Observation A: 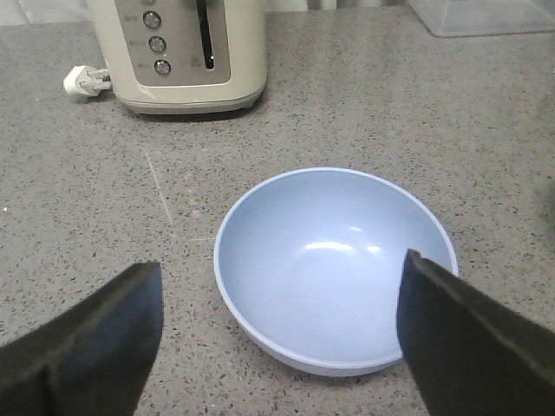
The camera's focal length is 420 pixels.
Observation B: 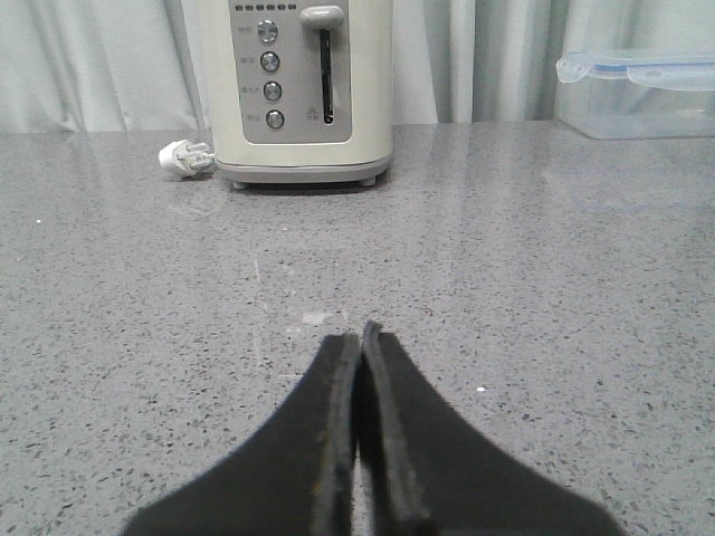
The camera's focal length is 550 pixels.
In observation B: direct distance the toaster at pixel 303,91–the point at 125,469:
28.9 centimeters.
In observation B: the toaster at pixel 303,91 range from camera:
40.7 centimeters.
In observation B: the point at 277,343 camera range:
26.1 centimeters.
